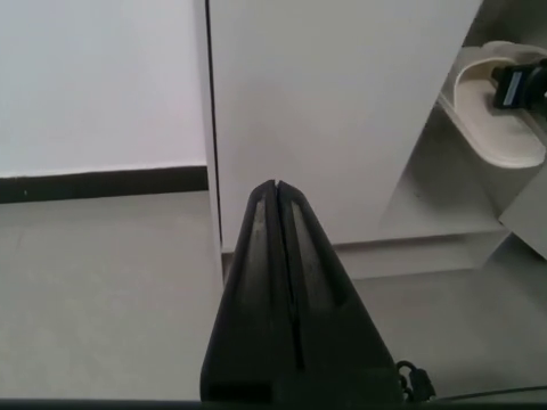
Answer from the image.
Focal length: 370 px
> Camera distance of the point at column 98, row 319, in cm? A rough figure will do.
Estimated at 53cm.
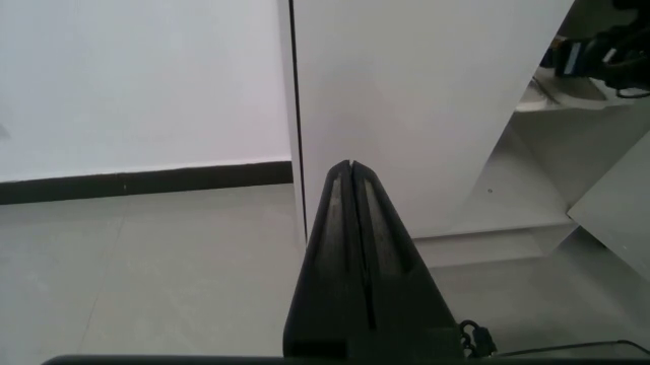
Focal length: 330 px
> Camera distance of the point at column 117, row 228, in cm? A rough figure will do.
Estimated at 60cm.
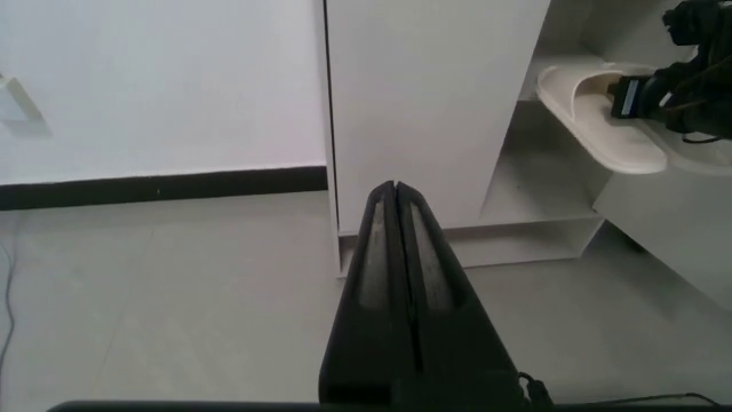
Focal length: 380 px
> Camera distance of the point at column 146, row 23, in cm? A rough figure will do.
Estimated at 53cm.
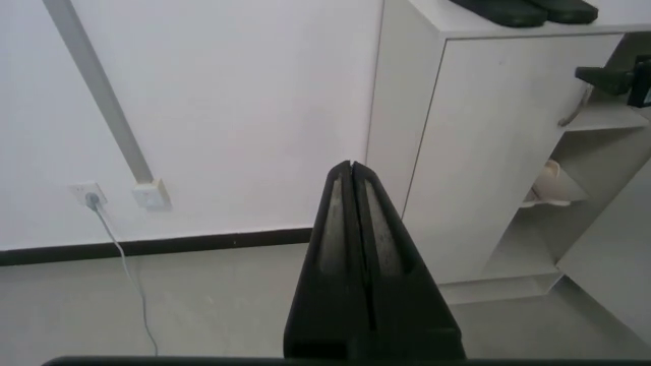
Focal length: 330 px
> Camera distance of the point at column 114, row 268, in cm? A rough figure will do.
Estimated at 84cm.
